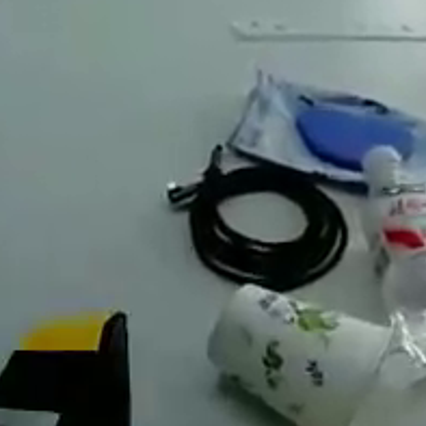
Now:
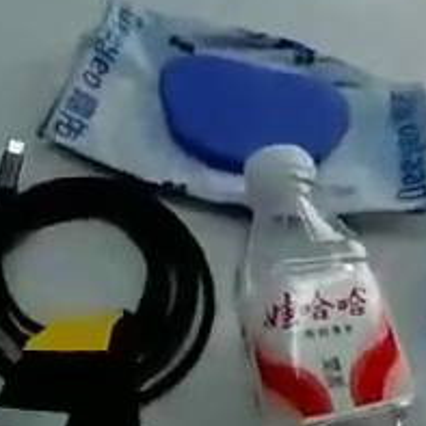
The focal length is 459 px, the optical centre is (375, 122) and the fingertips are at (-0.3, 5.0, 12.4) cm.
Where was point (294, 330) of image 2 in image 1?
[404, 216]
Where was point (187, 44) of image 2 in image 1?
[309, 100]
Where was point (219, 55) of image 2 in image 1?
[330, 107]
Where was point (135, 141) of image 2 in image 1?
[290, 151]
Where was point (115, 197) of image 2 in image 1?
[283, 180]
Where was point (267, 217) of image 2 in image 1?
[377, 187]
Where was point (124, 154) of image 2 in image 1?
[285, 157]
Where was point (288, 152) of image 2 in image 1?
[387, 150]
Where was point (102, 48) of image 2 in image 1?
[262, 99]
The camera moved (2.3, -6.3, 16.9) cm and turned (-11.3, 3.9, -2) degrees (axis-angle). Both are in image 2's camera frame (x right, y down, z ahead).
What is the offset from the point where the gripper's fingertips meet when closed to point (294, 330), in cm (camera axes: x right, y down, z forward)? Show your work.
Match in image 1: (404, 216)
Lens distortion: too large to triangulate
Depth ≈ 13.1 cm
Right of the camera ≈ -2.5 cm
Down from the camera ≈ 6.5 cm
Offset = (right, down, depth) − fingertips = (-2.5, 6.5, 13.1) − (-0.3, 5.0, 12.4) = (-2.2, 1.5, 0.7) cm
Between the fingers? maybe
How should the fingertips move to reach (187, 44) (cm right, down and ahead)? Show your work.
Match in image 1: (309, 100)
Lens distortion: too large to triangulate
Depth ≈ 25.9 cm
Right of the camera ≈ -11.5 cm
Down from the camera ≈ -4.8 cm
Offset = (right, down, depth) − fingertips = (-11.5, -4.8, 25.9) − (-0.3, 5.0, 12.4) = (-11.2, -9.8, 13.5) cm
Between the fingers? no
